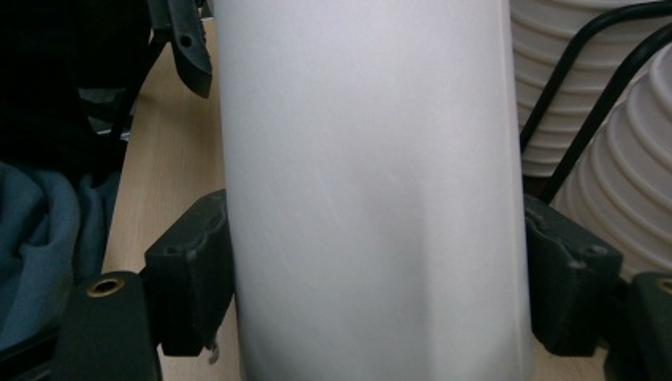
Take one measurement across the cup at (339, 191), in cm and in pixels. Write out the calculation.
Physical span ~ 6.3 cm
Edge pixels: (229, 198), (520, 181)
Span in pixels = sqrt((520 - 229)**2 + (198 - 181)**2) = 291 px
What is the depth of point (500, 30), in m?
0.07
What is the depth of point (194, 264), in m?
0.07
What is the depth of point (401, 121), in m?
0.06
